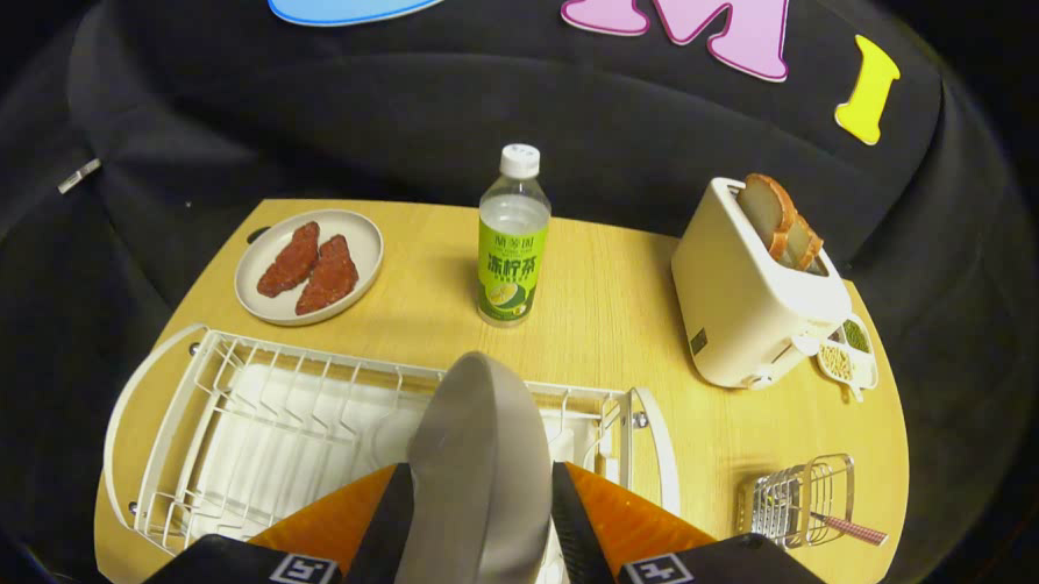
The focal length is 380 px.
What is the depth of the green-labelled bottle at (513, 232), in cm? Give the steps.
Physical span: about 5.7 cm
Edge pixels: (478, 232), (547, 233)
Span in pixels = sqrt((547 - 478)^2 + (233 - 232)^2) = 69 px
Distance from the camera = focal length * physical span / span in pixels = 380 * 5.7 / 69 = 31.4 cm
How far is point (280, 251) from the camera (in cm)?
42.6
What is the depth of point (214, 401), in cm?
29.5
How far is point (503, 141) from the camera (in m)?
0.47
